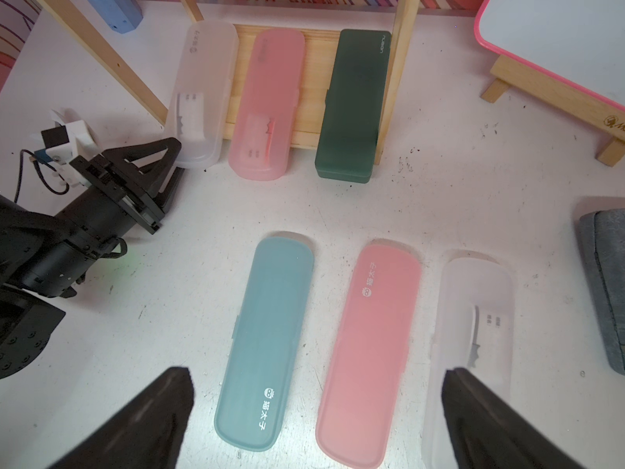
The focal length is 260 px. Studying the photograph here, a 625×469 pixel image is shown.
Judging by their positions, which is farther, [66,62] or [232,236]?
[66,62]

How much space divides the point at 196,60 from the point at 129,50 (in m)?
0.18

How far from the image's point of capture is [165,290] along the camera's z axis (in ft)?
1.15

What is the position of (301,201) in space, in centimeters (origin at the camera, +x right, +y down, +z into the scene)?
(-1.5, -4.2, 35.7)

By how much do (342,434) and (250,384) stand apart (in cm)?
10.9

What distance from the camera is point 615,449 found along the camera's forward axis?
25.1cm

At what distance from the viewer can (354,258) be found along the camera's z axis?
331 millimetres

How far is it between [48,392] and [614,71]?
2.417 feet

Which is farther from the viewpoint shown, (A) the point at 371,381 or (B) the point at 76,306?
(B) the point at 76,306

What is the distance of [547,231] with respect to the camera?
0.31 metres

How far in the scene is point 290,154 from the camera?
37.6 centimetres

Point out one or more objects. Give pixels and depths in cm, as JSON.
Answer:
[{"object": "shelved pink case", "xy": [267, 106], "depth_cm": 35.1}, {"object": "table", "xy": [466, 183], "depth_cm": 33.5}, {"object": "teal case", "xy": [267, 341], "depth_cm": 29.9}, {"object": "loose whitish case", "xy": [474, 325], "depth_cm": 28.3}, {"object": "loose pink case", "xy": [369, 349], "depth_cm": 28.6}, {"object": "dark green case", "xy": [350, 106], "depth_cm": 32.6}]

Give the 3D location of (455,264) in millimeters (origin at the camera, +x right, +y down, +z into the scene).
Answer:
(172, 33, 308)

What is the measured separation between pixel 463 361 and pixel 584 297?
0.519 ft

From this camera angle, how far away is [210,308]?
1.108 ft

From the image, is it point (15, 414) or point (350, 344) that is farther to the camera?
point (15, 414)

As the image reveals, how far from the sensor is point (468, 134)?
1.152ft

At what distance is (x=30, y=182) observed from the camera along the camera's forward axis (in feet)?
1.37
